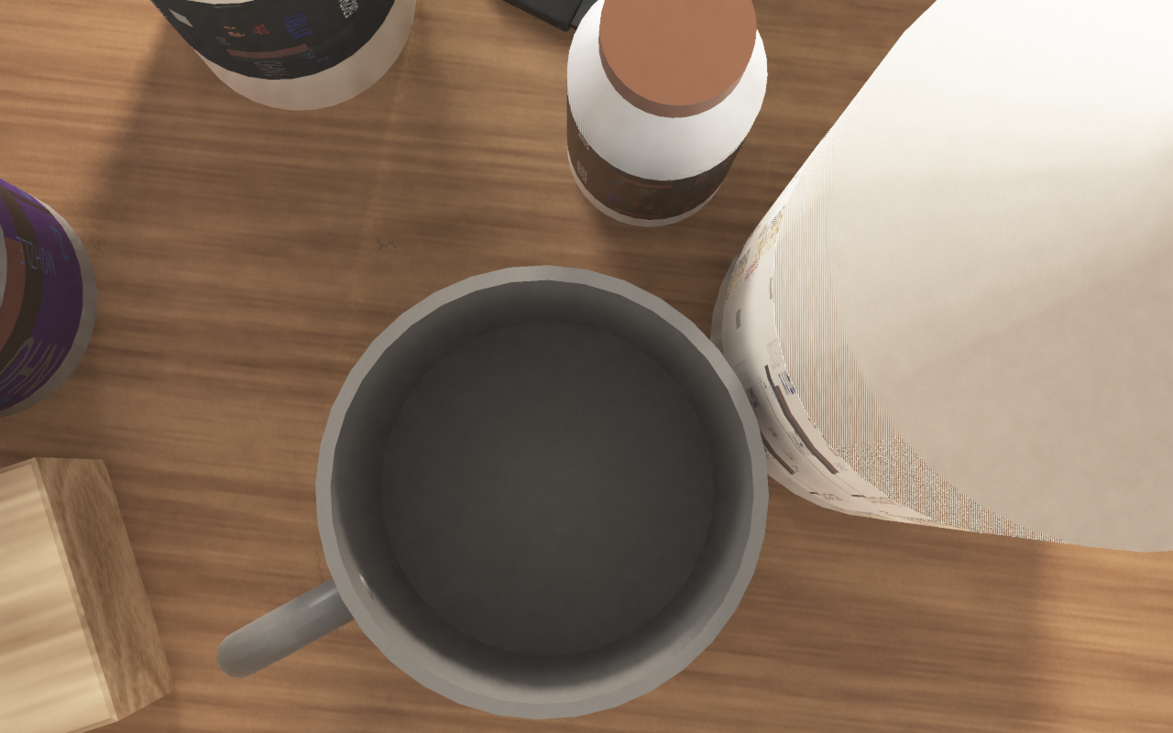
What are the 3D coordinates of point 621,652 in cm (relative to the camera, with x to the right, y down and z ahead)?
(0.8, 6.7, 46.1)

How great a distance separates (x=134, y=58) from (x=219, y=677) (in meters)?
0.161

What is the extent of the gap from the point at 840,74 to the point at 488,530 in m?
0.148

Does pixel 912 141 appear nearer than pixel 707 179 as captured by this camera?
Yes

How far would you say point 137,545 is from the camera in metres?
0.503

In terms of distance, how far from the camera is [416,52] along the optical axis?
51.1cm

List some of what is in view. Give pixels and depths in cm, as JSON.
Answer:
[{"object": "mug", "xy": [531, 497], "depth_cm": 50.0}]

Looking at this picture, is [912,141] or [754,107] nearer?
[912,141]

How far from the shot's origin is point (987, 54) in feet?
0.843

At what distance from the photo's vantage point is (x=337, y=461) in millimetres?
402

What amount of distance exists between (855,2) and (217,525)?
0.213 metres

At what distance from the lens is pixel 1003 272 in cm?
24.4

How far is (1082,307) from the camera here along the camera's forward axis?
236 mm

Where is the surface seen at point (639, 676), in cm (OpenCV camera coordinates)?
(1.1, 6.3, 39.8)

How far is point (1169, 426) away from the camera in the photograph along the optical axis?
0.800ft

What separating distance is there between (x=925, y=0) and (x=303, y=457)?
199 mm

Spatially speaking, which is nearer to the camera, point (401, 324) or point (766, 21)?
point (401, 324)

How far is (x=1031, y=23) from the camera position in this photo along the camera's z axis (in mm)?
255
